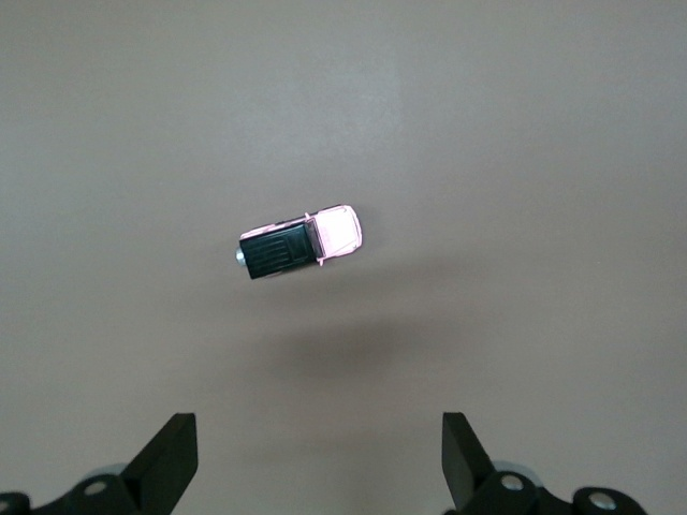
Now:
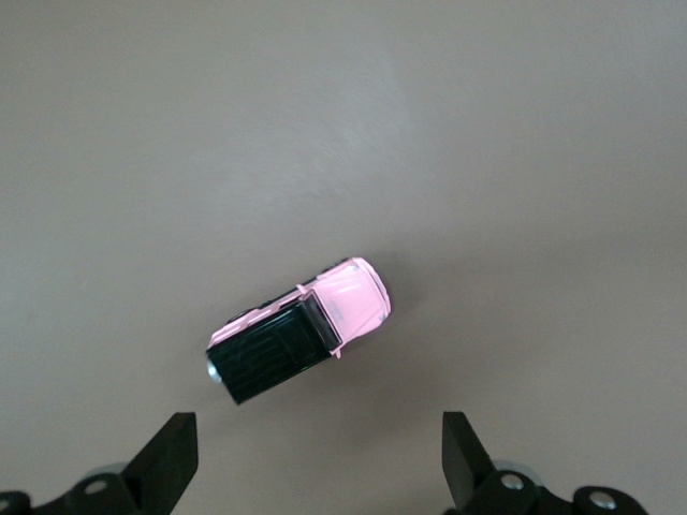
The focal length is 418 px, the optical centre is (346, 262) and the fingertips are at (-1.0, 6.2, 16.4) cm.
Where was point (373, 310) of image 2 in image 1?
[349, 240]
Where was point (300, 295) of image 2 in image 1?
[305, 219]
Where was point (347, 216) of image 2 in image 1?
[346, 176]
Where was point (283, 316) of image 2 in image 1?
[292, 229]
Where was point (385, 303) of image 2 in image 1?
[358, 238]
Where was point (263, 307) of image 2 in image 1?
[278, 224]
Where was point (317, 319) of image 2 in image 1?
[313, 237]
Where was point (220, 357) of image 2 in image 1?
[247, 247]
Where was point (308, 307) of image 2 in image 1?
[309, 228]
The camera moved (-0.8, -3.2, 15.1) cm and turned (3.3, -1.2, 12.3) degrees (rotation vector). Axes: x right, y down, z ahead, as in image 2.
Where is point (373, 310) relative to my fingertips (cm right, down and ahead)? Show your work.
In image 1: (349, 240)
Lens distortion: small
With the camera's turn undone = (349, 240) rotated by (-3.3, 1.2, -12.3) degrees = (356, 263)
Parallax in y = 263 - 310 = -47 px
Pixels from centre = 263 - 262 = 1 px
Depth = (focal length · move down - pixels from centre · move ahead) / parallax = (418 · (-3.2) - 1 · 15.1) / (-47) = (-1337.6 - 15.1) / (-47) = -1352.7 / (-47) = 28.8 cm
Right of the camera = (x - centre x) · depth / focal length = (373 - 346) · 28.8 / 418 = 1.9 cm
Down from the camera = (y - centre y) · depth / focal length = (310 - 262) · 28.8 / 418 = 3.3 cm
Offset = (right, down, depth) - fingertips = (1.9, 3.3, 28.8) - (-1.0, 6.2, 16.4) = (2.9, -2.9, 12.4) cm
Would the fingertips close on that exact spot? no
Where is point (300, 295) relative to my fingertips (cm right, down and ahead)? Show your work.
In image 1: (305, 219)
Lens distortion: small
With the camera's turn undone = (305, 219) rotated by (-3.3, 1.2, -12.3) degrees = (308, 252)
Parallax in y = 252 - 295 = -43 px
Pixels from centre = 252 - 262 = -10 px
Depth = (focal length · move down - pixels from centre · move ahead) / parallax = (418 · (-3.2) - (-10) · 15.1) / (-43) = (-1337.6 - (-151)) / (-43) = -1186.6 / (-43) = 27.6 cm
Right of the camera = (x - centre x) · depth / focal length = (300 - 346) · 27.6 / 418 = -3.0 cm
Down from the camera = (y - centre y) · depth / focal length = (295 - 262) · 27.6 / 418 = 2.2 cm
Offset = (right, down, depth) - fingertips = (-3.0, 2.2, 27.6) - (-1.0, 6.2, 16.4) = (-2.0, -4.0, 11.2) cm
Would the fingertips close on that exact spot? no
